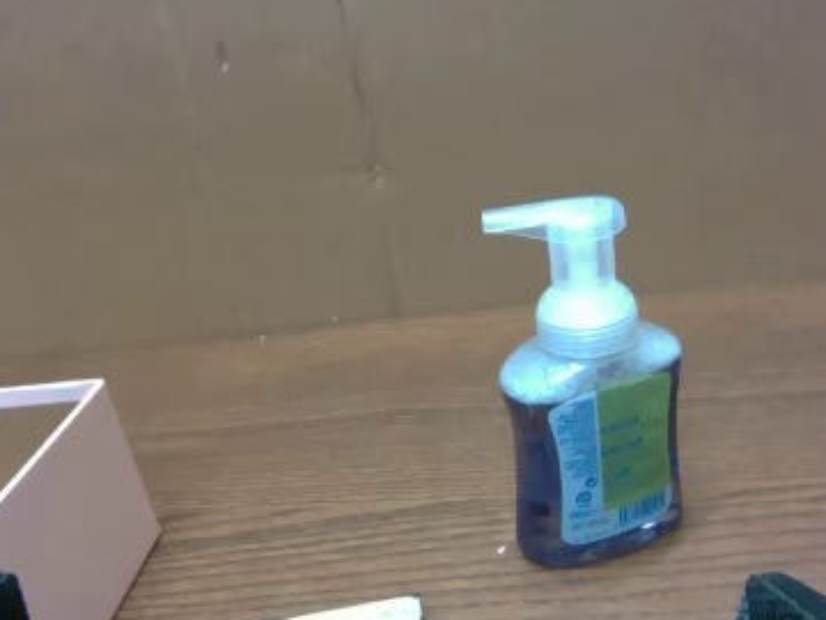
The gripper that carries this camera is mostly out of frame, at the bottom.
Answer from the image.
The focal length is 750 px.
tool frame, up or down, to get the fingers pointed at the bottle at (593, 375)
down
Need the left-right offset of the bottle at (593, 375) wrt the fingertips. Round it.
right: 9 cm
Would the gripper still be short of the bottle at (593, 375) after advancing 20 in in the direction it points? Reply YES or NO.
NO
